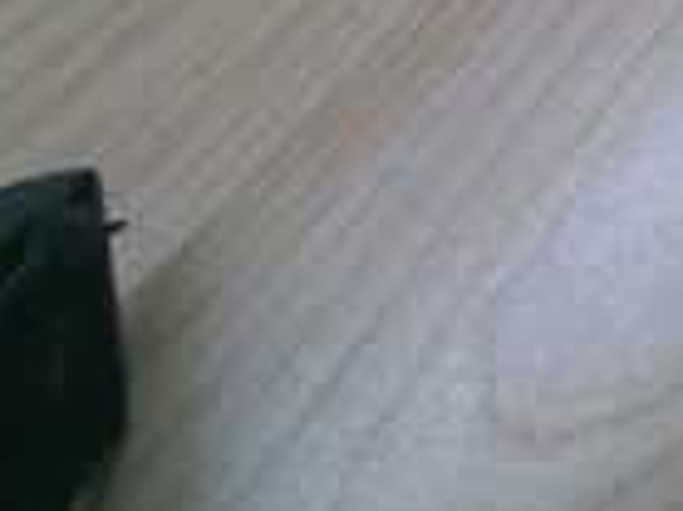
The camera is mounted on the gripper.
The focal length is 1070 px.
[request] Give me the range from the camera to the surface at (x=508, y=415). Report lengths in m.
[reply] 0.096 m
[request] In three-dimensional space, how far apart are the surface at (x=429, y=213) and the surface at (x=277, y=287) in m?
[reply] 0.016 m
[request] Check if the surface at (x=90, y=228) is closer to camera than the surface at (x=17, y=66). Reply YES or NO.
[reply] YES
